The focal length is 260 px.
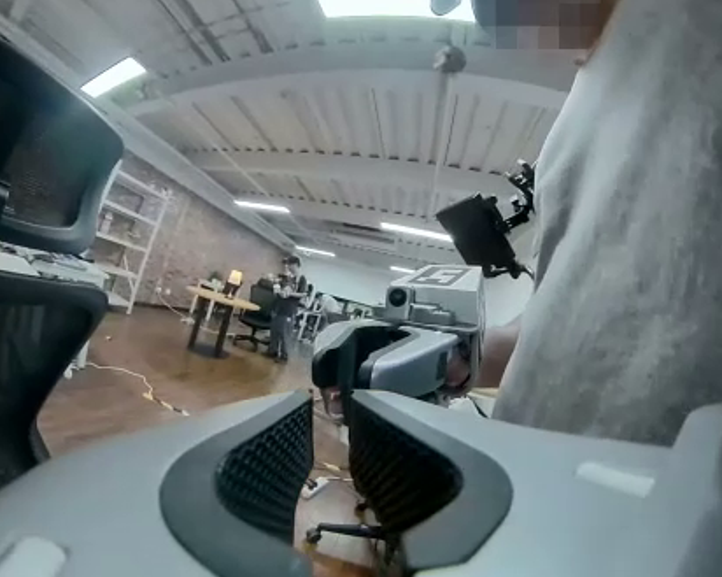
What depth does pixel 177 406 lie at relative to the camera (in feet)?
5.37

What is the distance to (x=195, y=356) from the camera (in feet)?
8.99

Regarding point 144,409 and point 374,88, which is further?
point 374,88

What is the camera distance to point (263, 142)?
3330 millimetres

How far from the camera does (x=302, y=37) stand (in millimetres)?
1581

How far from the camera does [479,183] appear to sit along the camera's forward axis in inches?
116.68

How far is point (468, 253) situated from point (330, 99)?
277.0 centimetres

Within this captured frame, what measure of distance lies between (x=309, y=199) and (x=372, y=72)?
3759 mm

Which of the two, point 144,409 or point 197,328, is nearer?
point 144,409

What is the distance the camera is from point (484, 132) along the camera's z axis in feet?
7.53

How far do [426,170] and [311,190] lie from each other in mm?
2390

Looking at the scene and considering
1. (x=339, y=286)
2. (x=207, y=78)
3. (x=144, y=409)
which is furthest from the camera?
(x=339, y=286)

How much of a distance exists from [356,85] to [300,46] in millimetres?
655

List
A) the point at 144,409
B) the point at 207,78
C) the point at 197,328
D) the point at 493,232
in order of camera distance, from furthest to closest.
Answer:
the point at 197,328 > the point at 207,78 > the point at 144,409 > the point at 493,232

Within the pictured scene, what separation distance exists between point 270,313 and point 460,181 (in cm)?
337.1

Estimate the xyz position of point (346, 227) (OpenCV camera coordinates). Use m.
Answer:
(-0.283, -1.221, 5.151)

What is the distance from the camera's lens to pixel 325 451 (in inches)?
72.74

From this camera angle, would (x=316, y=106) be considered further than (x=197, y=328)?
No

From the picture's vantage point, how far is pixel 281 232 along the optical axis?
211.30 inches

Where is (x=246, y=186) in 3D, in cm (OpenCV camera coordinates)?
(-231.3, -207.6, 481.6)

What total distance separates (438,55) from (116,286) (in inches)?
196.02

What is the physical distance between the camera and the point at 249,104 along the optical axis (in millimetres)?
2502

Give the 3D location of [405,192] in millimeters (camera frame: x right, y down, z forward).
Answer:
(709, -1473, 3917)
